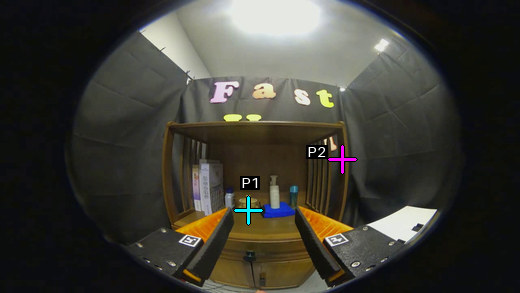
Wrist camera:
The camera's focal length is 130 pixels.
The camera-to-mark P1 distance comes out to 52 cm.
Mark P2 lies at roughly 32 cm from the camera.
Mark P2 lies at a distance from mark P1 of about 43 cm.
